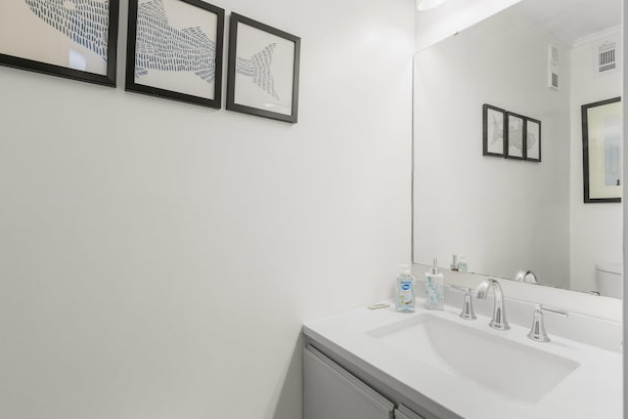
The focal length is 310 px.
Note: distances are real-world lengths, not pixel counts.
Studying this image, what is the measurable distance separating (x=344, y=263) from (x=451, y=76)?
93cm

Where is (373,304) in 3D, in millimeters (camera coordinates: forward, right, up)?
(1337, 256, -406)

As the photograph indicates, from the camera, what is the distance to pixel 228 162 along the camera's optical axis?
0.98 metres

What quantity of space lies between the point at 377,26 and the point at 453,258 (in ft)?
3.43

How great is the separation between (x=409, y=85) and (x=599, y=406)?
1.30 meters

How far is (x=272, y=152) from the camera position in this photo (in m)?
1.06

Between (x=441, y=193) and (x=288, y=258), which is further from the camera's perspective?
(x=441, y=193)

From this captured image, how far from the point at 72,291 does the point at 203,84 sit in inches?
25.5

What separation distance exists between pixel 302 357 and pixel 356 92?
3.43 feet

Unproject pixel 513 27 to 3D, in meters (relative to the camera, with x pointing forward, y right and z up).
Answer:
(1.15, 0.74, 0.67)

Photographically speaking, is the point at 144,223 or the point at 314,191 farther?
the point at 314,191

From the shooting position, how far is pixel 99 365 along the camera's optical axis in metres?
0.80

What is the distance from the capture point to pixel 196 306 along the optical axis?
0.93 metres

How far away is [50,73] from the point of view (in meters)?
0.73

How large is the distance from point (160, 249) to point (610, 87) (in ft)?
4.54

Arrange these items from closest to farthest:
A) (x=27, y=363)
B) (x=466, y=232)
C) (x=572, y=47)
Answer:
(x=27, y=363)
(x=572, y=47)
(x=466, y=232)

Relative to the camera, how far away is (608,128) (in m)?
0.93

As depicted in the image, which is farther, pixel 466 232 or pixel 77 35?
pixel 466 232

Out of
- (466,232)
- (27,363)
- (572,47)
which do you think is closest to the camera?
(27,363)

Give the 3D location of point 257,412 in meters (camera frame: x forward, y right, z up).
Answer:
(1.03, -0.19, -0.67)

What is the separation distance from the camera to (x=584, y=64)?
3.20 feet

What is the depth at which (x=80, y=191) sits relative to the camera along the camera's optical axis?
773 mm

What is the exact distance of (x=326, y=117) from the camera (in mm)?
1197
